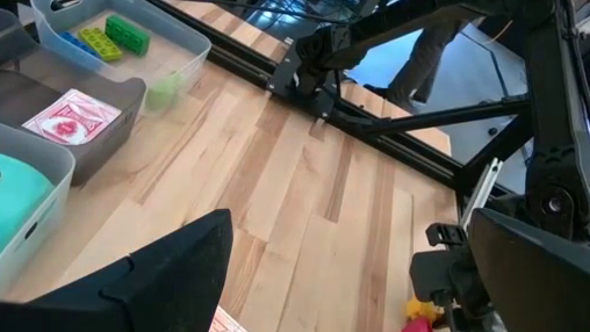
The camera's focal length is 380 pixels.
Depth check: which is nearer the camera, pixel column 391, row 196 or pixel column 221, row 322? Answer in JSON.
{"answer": "pixel column 221, row 322"}

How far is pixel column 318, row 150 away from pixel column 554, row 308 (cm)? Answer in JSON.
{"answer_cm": 58.0}

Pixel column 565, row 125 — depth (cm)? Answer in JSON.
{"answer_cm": 32.6}

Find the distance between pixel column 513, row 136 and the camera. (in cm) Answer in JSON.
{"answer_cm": 62.9}

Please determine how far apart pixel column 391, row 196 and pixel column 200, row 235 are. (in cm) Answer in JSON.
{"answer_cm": 59.0}

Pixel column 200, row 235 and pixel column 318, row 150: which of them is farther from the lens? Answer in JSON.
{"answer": "pixel column 318, row 150"}

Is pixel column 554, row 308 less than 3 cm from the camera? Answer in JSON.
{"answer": false}

